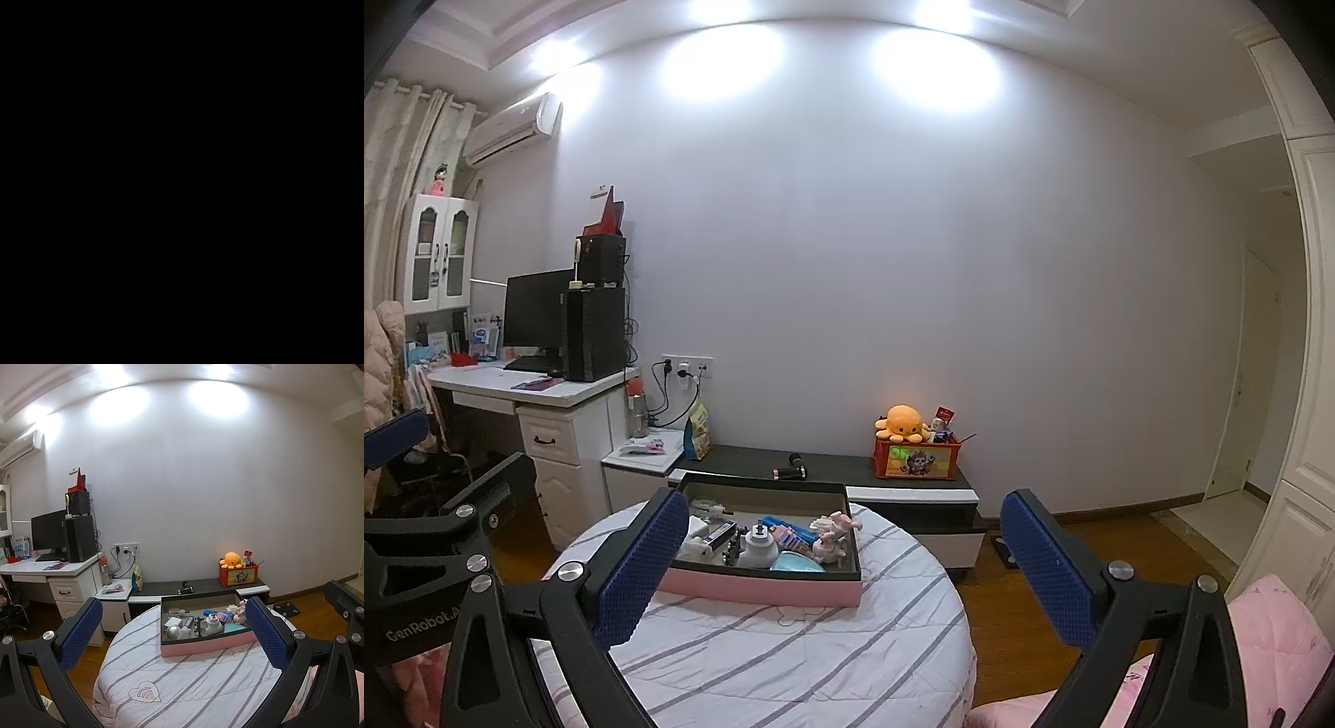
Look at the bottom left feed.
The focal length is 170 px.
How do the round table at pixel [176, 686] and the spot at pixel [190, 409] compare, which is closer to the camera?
the round table at pixel [176, 686]
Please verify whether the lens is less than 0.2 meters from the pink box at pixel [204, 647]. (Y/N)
N
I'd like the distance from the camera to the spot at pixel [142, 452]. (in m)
1.38 meters
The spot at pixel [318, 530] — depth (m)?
1.59 meters
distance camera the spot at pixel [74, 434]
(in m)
1.29 meters
